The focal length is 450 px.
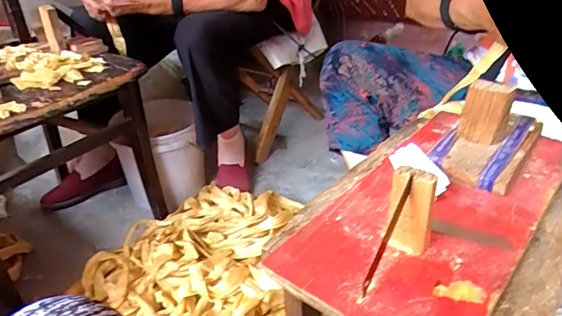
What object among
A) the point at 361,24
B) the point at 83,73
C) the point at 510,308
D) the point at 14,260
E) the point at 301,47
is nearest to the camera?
the point at 510,308

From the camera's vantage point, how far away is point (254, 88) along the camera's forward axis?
156.9cm

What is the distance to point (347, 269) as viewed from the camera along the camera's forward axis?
1.211 feet

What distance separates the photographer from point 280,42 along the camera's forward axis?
1.19 meters

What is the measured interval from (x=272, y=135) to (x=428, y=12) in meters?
0.65

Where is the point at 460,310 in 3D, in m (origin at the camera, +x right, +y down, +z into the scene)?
(0.133, 0.113, 0.330)

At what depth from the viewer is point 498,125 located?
0.48 m

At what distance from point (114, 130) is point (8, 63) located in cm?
22.8

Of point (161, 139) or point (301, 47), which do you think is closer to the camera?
point (161, 139)

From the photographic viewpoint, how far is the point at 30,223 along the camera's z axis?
1.10m

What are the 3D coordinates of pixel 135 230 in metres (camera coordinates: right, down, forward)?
(-0.334, 0.166, 1.029)

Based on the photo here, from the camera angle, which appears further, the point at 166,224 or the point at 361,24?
the point at 361,24

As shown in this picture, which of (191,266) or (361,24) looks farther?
(361,24)

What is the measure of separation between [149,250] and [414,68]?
2.201ft

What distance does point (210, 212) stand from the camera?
3.537 feet

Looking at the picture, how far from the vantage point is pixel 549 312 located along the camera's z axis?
13.37 inches

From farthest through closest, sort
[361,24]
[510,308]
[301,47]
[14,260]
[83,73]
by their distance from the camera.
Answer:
[361,24] > [301,47] > [14,260] > [83,73] > [510,308]

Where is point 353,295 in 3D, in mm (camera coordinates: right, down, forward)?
(56, 106, 345)

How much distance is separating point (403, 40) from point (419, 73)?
2.699 ft

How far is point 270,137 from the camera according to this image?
1350mm

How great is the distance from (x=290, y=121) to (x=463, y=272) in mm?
1273

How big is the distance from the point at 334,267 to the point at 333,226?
54 mm

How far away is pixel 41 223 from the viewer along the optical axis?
43.66 inches
